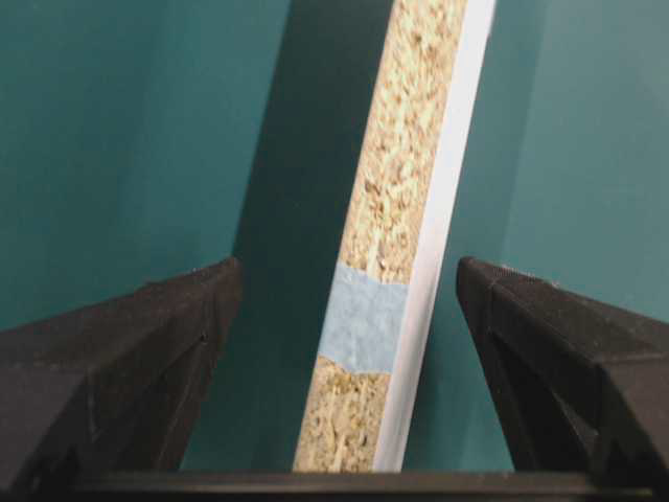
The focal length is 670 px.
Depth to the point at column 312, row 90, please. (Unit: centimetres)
19.7

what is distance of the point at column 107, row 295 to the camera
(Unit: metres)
0.202

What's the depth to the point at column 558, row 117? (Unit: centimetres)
18.3

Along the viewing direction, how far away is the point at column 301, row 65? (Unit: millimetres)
198

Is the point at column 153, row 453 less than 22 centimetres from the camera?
yes

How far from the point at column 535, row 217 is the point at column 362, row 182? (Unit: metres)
0.066

